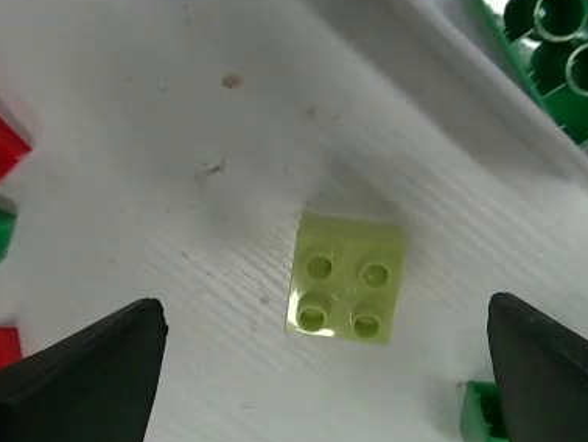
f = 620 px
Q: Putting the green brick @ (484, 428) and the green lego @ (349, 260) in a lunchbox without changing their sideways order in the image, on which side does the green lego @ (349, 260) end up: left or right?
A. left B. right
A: A.
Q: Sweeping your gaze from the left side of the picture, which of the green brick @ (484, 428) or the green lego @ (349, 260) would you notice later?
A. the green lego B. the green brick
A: B.
